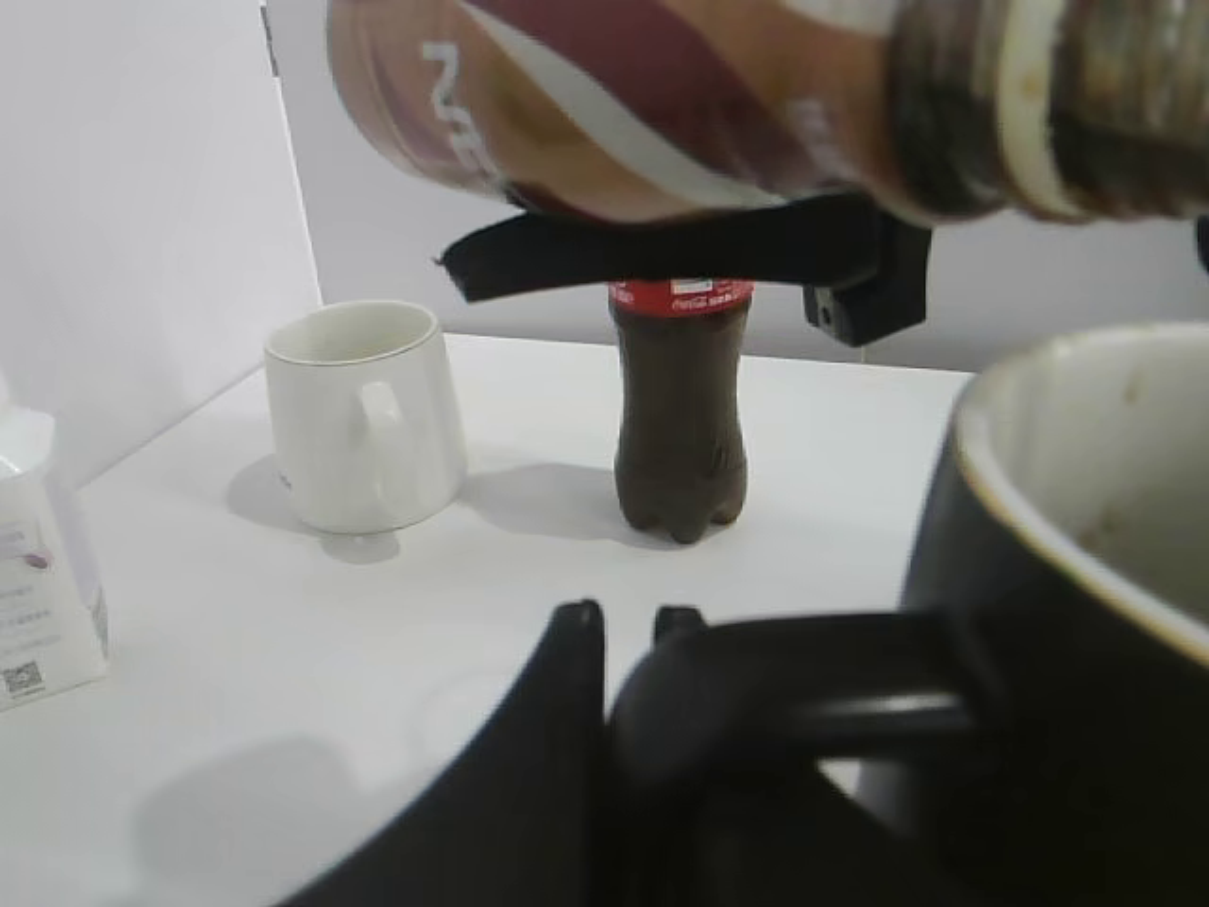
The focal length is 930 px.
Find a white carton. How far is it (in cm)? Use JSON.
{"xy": [38, 588], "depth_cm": 33.8}
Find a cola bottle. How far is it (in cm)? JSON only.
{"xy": [679, 405], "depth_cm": 40.5}
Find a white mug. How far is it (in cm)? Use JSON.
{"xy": [363, 418], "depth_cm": 41.9}
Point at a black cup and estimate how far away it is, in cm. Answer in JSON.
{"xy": [1077, 626], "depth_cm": 6.5}
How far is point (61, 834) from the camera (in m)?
0.300
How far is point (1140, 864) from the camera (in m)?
0.065
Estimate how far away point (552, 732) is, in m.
0.085
